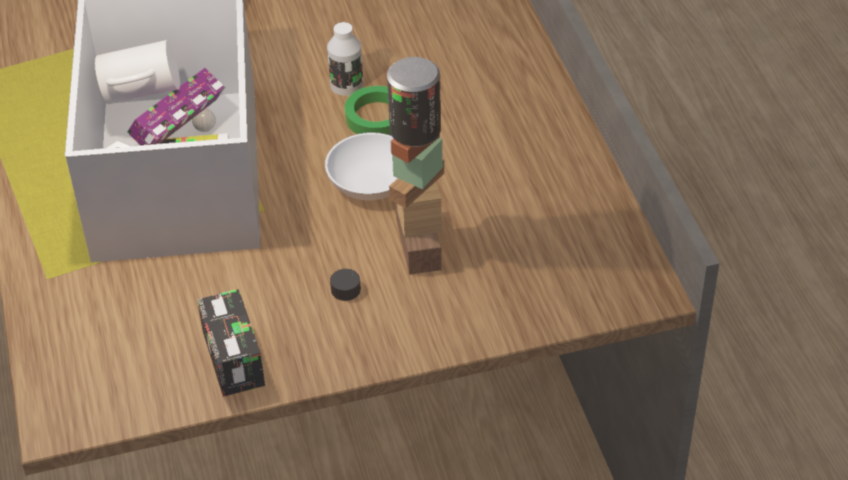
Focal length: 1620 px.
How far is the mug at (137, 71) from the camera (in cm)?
253.1
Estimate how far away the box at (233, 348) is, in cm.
234.2
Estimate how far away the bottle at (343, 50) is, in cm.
288.0
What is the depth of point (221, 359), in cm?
223.7
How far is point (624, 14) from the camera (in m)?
4.02
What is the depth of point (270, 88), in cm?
275.7
